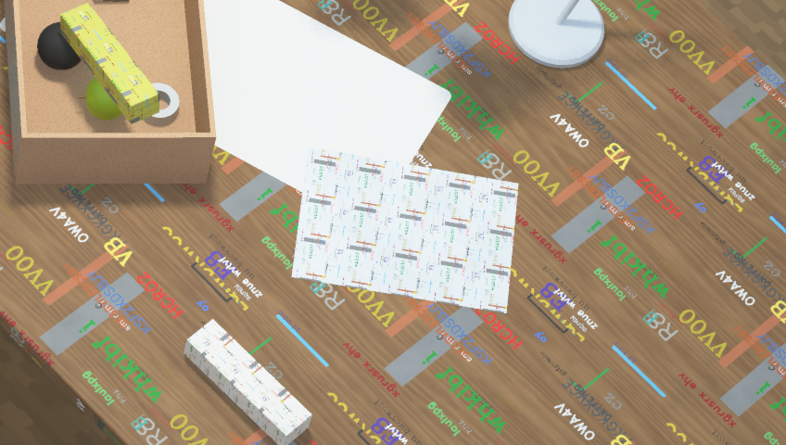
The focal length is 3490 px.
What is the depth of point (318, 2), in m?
4.950
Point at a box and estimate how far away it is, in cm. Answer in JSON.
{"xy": [109, 63], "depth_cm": 468.4}
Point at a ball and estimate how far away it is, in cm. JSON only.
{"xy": [56, 49], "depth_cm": 476.4}
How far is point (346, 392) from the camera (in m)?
4.639
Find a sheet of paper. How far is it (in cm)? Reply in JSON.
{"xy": [406, 230], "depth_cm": 478.2}
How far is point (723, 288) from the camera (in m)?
4.822
